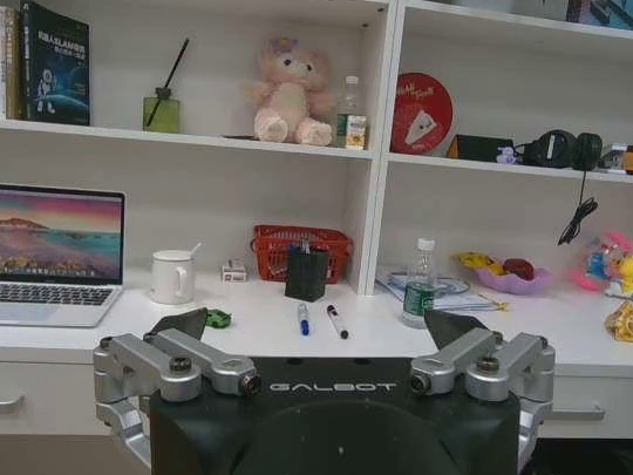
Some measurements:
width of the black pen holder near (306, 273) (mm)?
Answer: 90 mm
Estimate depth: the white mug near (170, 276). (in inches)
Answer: 35.0 in
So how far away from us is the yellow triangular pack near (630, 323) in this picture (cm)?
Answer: 93.8 cm
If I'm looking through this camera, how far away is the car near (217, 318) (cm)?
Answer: 80.6 cm
